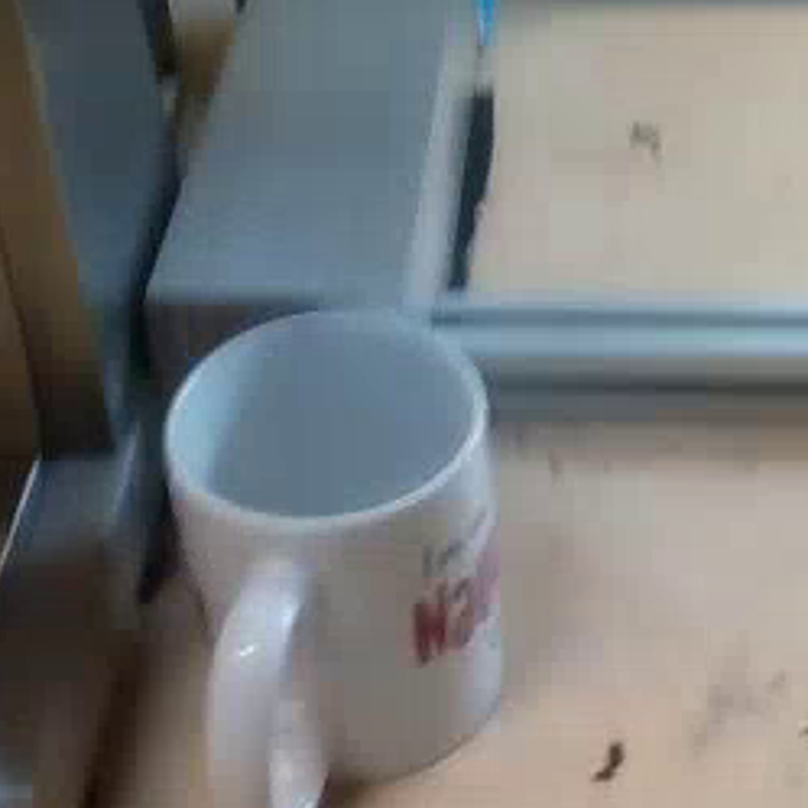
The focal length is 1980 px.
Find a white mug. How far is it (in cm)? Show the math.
Location: (326, 439)
Edge pixels: (310, 316), (374, 776)
Size in the image = √((374 - 310)² + (776 - 316)²) = 464 px
Physical size ≈ 11.7 cm
Distance = focal length × physical size / size in the image = 1980 × 11.7 / 464 = 49.9 cm
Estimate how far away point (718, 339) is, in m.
0.606
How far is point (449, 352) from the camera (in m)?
0.507
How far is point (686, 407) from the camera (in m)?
0.612
